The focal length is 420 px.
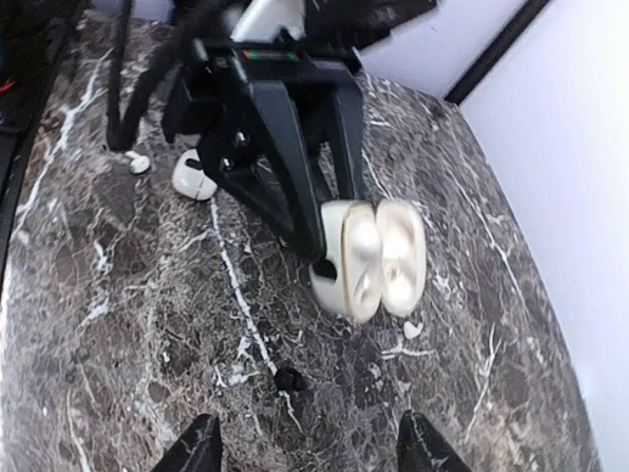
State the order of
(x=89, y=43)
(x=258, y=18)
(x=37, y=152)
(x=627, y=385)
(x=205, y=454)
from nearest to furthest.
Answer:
1. (x=205, y=454)
2. (x=258, y=18)
3. (x=37, y=152)
4. (x=89, y=43)
5. (x=627, y=385)

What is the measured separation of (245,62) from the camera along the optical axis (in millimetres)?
170

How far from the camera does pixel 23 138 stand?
332 mm

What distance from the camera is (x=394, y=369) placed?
0.394 meters

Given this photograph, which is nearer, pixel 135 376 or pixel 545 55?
pixel 135 376

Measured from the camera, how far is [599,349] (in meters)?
0.526

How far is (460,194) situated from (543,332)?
24.6cm

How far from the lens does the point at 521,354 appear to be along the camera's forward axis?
491 millimetres

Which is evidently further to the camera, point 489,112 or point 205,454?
point 489,112

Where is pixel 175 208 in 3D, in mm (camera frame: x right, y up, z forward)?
(-130, 25, 377)

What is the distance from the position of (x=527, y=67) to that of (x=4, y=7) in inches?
31.73

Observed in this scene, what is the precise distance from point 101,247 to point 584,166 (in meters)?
0.681

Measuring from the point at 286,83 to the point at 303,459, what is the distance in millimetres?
282

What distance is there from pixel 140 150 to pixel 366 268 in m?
0.310

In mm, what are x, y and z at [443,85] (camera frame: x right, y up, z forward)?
(276, 318, 821)

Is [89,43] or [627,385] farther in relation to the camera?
[627,385]

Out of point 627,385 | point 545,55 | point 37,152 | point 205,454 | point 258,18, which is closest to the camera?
point 205,454

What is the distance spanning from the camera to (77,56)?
0.414 metres

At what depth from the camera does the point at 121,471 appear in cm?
24.2

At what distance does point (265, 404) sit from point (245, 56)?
0.864 feet

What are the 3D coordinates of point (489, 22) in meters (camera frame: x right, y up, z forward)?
(0.342, 0.410, 0.686)

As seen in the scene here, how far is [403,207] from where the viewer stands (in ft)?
0.582

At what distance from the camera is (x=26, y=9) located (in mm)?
268
